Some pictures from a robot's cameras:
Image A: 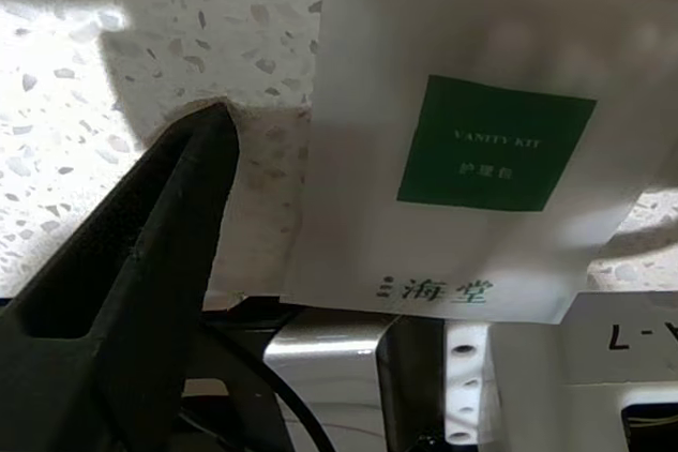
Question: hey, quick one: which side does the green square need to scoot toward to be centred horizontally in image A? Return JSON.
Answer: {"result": "left"}

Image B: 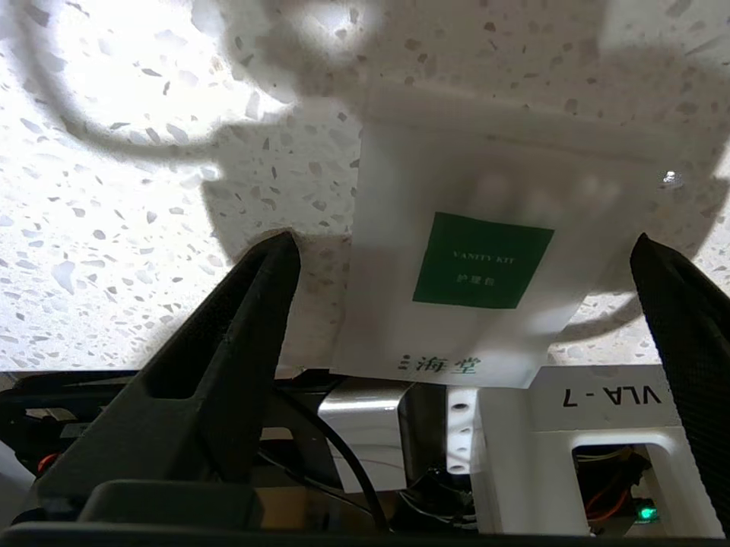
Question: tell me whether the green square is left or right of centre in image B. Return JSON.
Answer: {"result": "right"}

